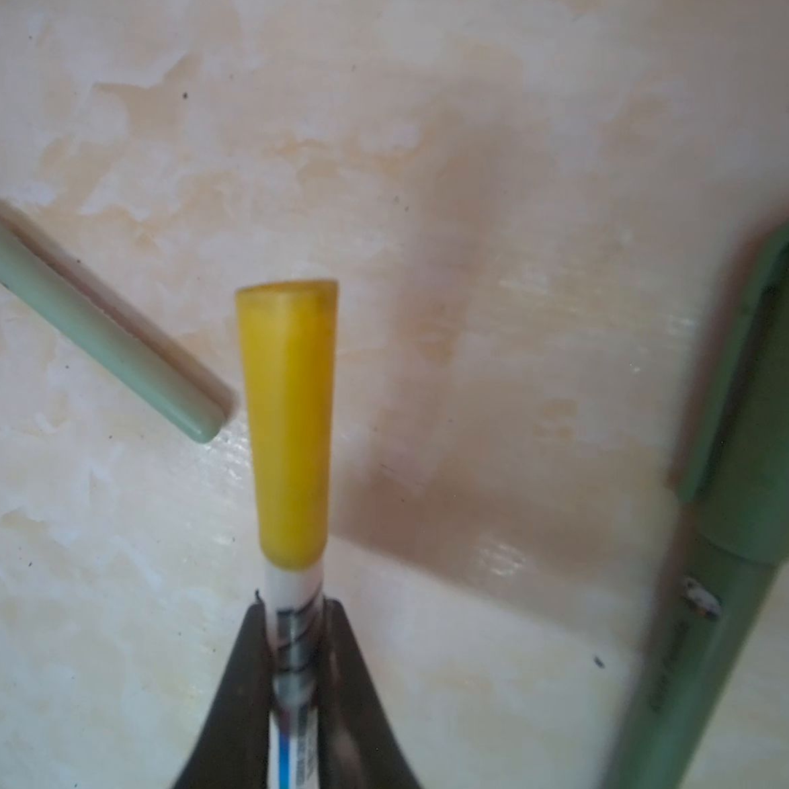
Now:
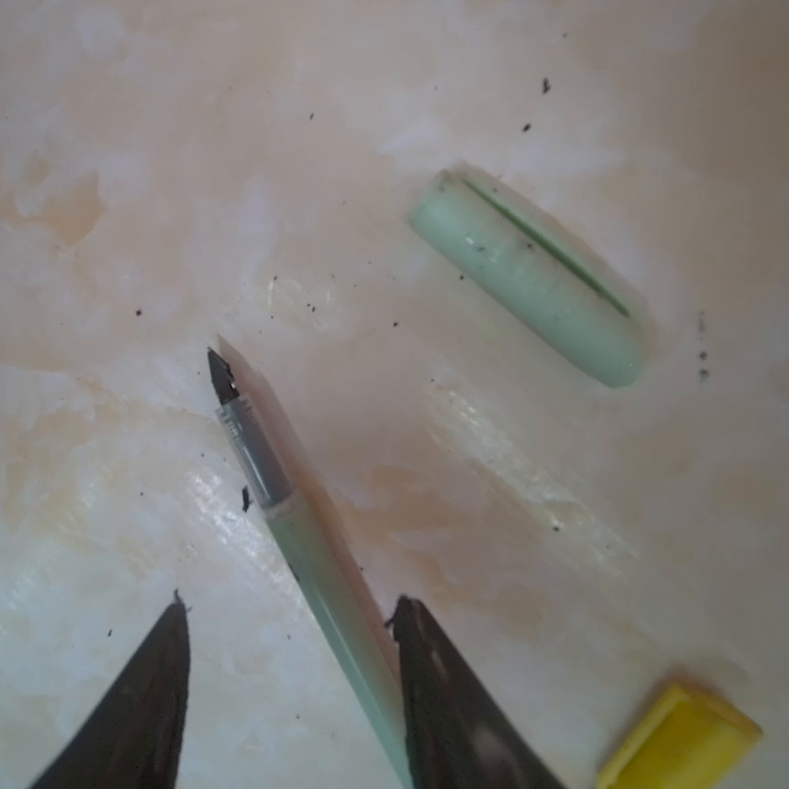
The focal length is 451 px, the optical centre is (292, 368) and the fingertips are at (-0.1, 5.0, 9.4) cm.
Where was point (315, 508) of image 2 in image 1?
[13, 228]
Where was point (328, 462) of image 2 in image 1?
[8, 183]
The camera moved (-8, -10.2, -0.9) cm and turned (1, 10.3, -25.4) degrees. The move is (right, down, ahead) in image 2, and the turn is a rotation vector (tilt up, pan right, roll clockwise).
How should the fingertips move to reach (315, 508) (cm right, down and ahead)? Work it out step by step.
Match in image 1: (13, 228)
Lens distortion: small
Without the rotation = (13, 228) rotated by (-1, -10.3, 25.4) degrees = (-7, 83)
Shift in y = 83 - 508 = -425 px
Pixels from centre = 83 - 368 = -285 px
Depth = (focal length × move down - pixels from centre × move ahead) / shift = (451 × (-10.2) - (-285) × (-0.9)) / (-425) = (-4600.2 - 256.5) / (-425) = -4856.7 / (-425) = 11.4 cm
Right of the camera ≈ 0.6 cm
Down from the camera ≈ 3.3 cm
Offset = (right, down, depth) - fingertips = (0.6, 3.3, 11.4) - (-0.1, 5.0, 9.4) = (0.7, -1.7, 2.0) cm
Between the fingers? no
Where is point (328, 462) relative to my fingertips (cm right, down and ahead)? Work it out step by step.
Match in image 1: (8, 183)
Lens distortion: small
Without the rotation = (8, 183) rotated by (-1, -10.3, 25.4) degrees = (11, 36)
Shift in y = 36 - 462 = -426 px
Pixels from centre = 36 - 368 = -332 px
Depth = (focal length × move down - pixels from centre × move ahead) / shift = (451 × (-10.2) - (-332) × (-0.9)) / (-426) = (-4600.2 - 298.8) / (-426) = -4899 / (-426) = 11.5 cm
Right of the camera ≈ 0.9 cm
Down from the camera ≈ 2.2 cm
Offset = (right, down, depth) - fingertips = (0.9, 2.2, 11.5) - (-0.1, 5.0, 9.4) = (1.0, -2.8, 2.1) cm
Between the fingers? no
